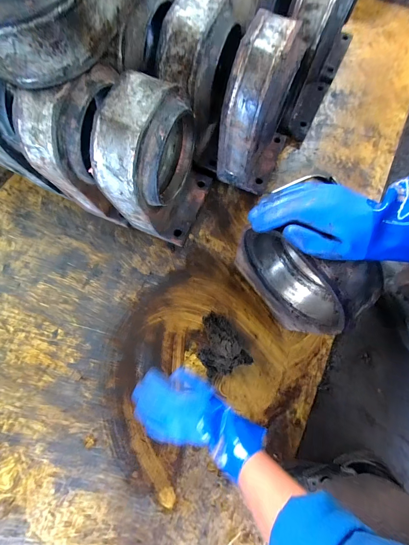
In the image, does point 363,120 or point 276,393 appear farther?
point 363,120

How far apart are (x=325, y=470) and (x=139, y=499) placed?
1.262 feet

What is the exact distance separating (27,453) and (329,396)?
2.247ft

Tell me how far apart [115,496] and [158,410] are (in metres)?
0.24

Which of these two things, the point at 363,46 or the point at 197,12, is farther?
the point at 363,46

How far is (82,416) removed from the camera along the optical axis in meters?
0.56

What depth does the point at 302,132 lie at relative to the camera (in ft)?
2.52

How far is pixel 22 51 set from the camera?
33.7 centimetres

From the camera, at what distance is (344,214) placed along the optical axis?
29.1 cm

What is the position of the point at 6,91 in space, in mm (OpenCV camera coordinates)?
(-340, -311, 430)

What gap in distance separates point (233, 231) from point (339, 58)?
2.614 feet

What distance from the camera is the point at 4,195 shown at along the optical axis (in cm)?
69.9

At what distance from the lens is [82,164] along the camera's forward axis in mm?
460

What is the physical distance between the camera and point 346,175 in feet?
2.44

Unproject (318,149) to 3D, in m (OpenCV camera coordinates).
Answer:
(0.349, -0.377, 0.766)

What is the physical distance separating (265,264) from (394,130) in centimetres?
71.5

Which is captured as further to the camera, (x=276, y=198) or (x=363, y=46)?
(x=363, y=46)

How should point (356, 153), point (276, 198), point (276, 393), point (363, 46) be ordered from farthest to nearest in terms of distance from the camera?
point (363, 46) → point (356, 153) → point (276, 393) → point (276, 198)

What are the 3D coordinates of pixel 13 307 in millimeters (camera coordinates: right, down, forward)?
(-474, 86, 622)

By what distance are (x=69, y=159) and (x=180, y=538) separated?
77.4cm

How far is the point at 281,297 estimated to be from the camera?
0.52m

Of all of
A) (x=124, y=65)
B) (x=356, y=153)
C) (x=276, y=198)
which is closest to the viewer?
(x=276, y=198)

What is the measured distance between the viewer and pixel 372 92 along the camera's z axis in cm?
86.0
